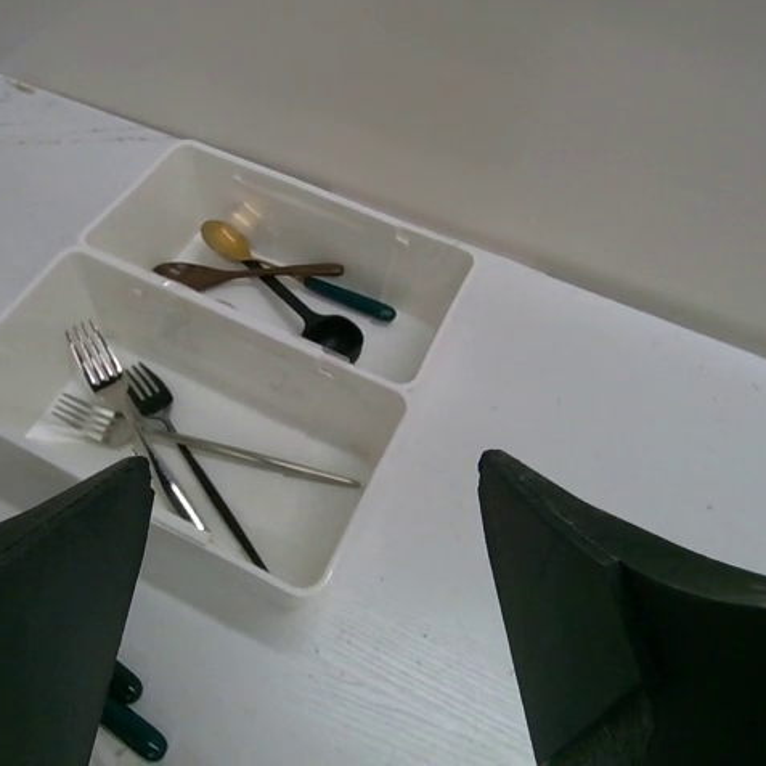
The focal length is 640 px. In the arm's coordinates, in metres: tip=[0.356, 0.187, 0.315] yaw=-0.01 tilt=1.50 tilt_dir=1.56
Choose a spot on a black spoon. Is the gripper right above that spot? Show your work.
Black spoon: at (331, 331)
Where the gripper would land: (300, 698)
Error right in the picture ≈ 0.016 m
Error up in the picture ≈ 0.258 m
Picture right, in the arm's axes = (cos(yaw), sin(yaw)) = (cos(-0.01), sin(-0.01)) = (1.000, -0.010)
Picture up, in the arm's axes = (-sin(yaw), cos(yaw)) = (0.010, 1.000)
Move = error right * picture right + error up * picture up = 0.016 * (1.000, -0.010) + 0.258 * (0.010, 1.000) = (0.019, 0.258) m
Target = tip + move = (0.356, 0.187) + (0.019, 0.258) = (0.375, 0.445) m
Distance to move = sqrt(0.019^2 + 0.258^2) = 0.259 m
Lined up (within 0.02 m)? 0.259 >= 0.02, so no
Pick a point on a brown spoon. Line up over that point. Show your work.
Brown spoon: at (199, 277)
Where the gripper would land: (300, 698)
Error right in the picture ≈ -0.096 m
Error up in the picture ≈ 0.323 m
Picture right, in the arm's axes = (cos(yaw), sin(yaw)) = (cos(-0.01), sin(-0.01)) = (1.000, -0.010)
Picture up, in the arm's axes = (-sin(yaw), cos(yaw)) = (0.010, 1.000)
Move = error right * picture right + error up * picture up = -0.096 * (1.000, -0.010) + 0.323 * (0.010, 1.000) = (-0.093, 0.324) m
Target = tip + move = (0.356, 0.187) + (-0.093, 0.324) = (0.263, 0.511) m
Distance to move = sqrt((-0.093)^2 + 0.324^2) = 0.337 m
Lined up already (within 0.02 m)? 0.337 >= 0.02, so no
